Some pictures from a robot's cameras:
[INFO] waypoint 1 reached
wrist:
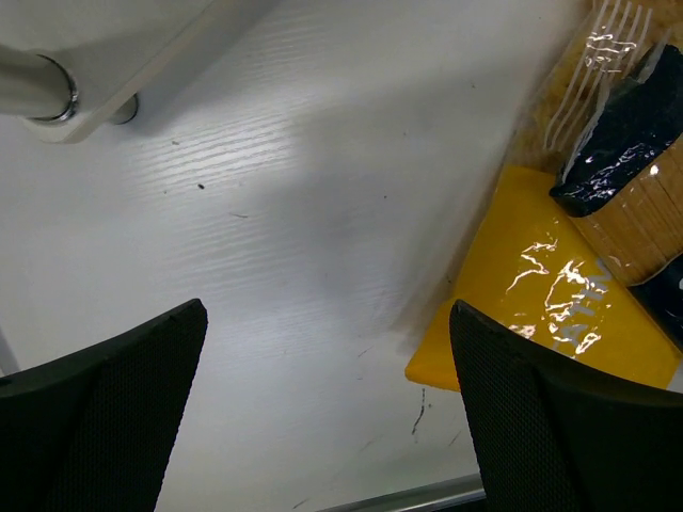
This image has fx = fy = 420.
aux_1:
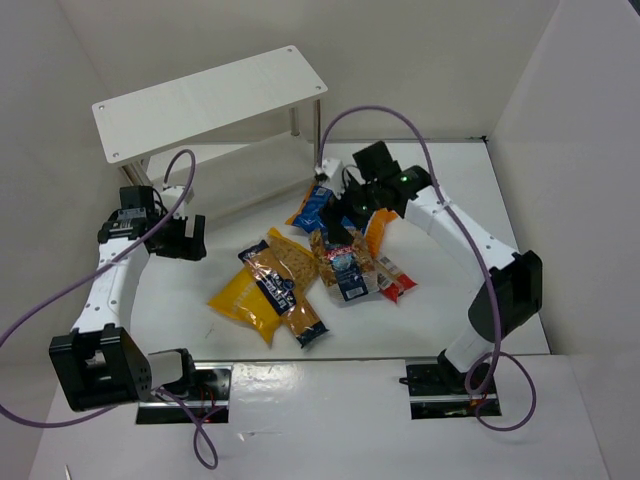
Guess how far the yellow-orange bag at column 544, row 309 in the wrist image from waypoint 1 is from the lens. 24.1 cm
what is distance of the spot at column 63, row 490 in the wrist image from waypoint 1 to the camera 7.5 cm
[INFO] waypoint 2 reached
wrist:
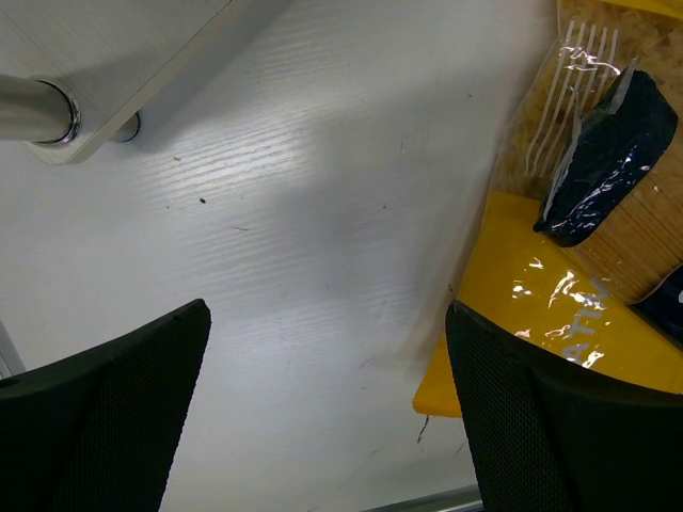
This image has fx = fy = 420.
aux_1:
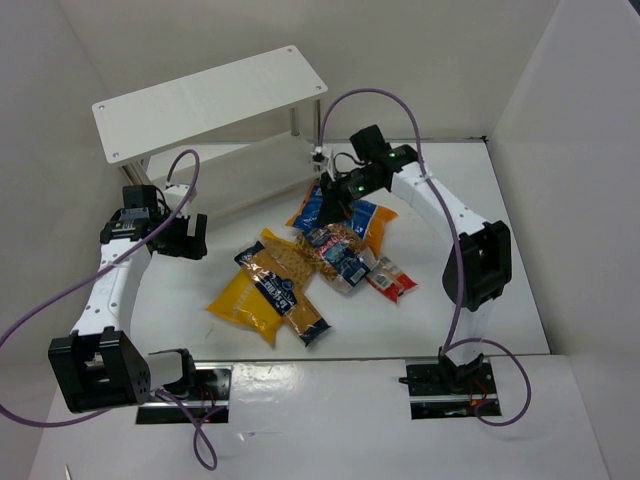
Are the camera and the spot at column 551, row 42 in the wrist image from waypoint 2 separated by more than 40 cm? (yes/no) no
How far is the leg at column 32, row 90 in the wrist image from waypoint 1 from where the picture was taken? 15.7 cm
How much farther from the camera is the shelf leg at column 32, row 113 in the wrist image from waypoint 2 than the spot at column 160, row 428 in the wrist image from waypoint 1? 4.9 cm
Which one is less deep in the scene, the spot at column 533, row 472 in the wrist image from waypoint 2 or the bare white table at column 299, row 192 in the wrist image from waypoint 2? the spot at column 533, row 472 in the wrist image from waypoint 2
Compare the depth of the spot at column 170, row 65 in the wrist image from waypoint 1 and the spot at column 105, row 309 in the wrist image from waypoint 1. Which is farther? the spot at column 105, row 309 in the wrist image from waypoint 1
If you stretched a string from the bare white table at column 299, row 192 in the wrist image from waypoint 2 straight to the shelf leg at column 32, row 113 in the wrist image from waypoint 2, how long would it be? 14.1 cm
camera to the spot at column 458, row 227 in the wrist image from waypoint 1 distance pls 27.8 cm
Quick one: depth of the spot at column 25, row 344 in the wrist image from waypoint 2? 28.4 cm
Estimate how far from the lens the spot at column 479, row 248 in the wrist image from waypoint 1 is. 25.4 cm
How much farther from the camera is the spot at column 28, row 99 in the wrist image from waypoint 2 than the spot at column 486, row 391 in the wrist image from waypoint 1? 5.1 cm
